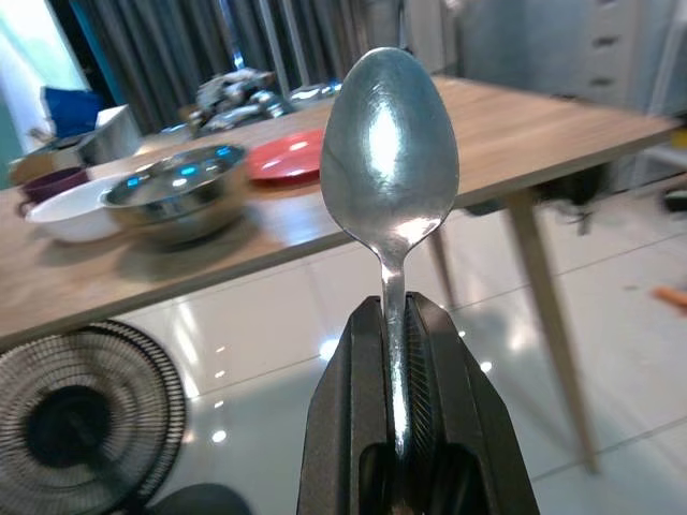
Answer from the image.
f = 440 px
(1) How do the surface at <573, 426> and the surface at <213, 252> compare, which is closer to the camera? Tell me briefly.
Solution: The surface at <213, 252> is closer to the camera.
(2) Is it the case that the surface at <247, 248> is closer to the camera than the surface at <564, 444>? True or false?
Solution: true
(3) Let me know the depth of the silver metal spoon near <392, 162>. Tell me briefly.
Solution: Maybe 120 millimetres.
